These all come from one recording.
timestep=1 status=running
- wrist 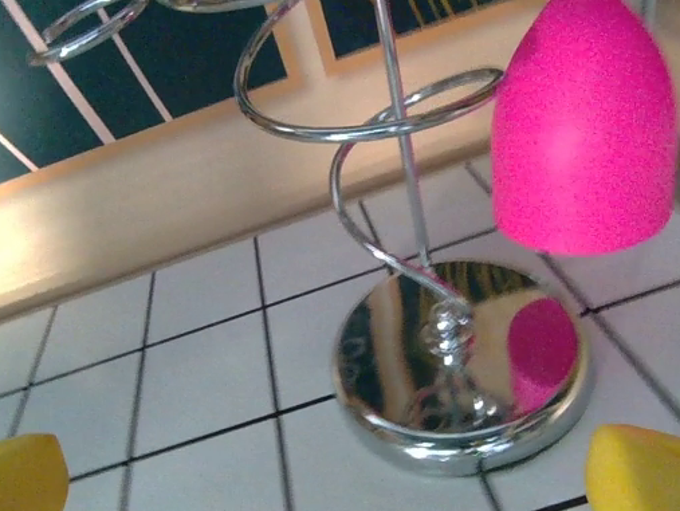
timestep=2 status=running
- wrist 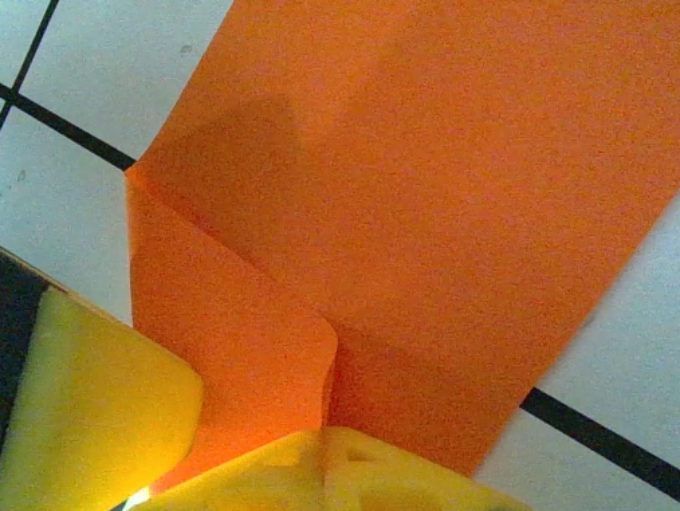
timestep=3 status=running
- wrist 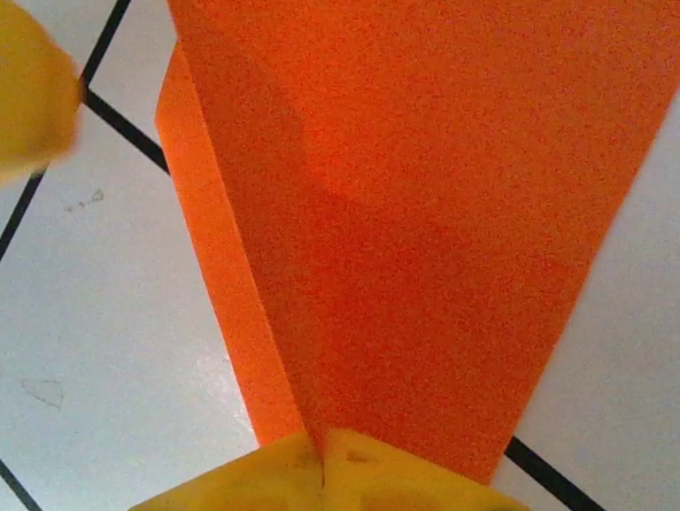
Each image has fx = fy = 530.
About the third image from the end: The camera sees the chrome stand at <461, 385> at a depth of 29 centimetres.
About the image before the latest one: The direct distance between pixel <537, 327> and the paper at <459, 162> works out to 3 centimetres.
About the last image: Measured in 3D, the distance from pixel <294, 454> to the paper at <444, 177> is 6 centimetres.
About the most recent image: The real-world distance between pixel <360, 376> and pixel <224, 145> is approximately 6 centimetres.
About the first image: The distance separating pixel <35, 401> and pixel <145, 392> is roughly 10 centimetres.
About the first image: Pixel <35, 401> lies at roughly 39 centimetres from the camera.
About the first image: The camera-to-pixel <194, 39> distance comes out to 42 centimetres.
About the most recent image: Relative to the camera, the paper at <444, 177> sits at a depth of 10 centimetres.
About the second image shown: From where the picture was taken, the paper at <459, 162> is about 10 centimetres away.
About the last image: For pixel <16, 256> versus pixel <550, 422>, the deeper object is pixel <16, 256>.
